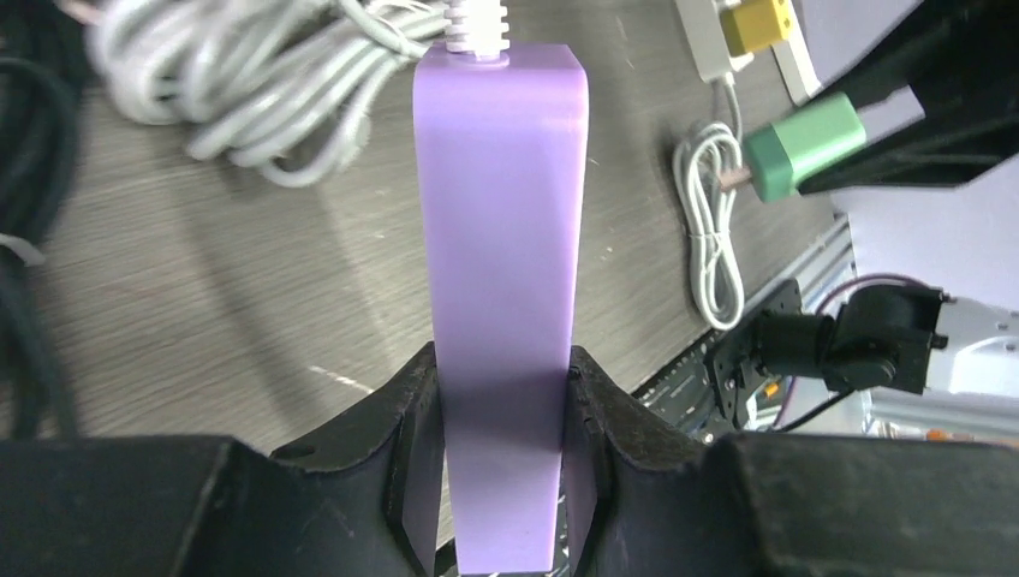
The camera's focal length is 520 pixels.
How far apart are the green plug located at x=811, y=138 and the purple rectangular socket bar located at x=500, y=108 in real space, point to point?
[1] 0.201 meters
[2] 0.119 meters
1

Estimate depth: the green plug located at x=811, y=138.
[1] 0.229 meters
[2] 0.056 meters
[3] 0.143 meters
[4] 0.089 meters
1

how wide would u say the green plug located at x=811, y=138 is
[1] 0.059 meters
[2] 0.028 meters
2

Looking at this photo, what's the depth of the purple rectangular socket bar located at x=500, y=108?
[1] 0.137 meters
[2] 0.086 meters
2

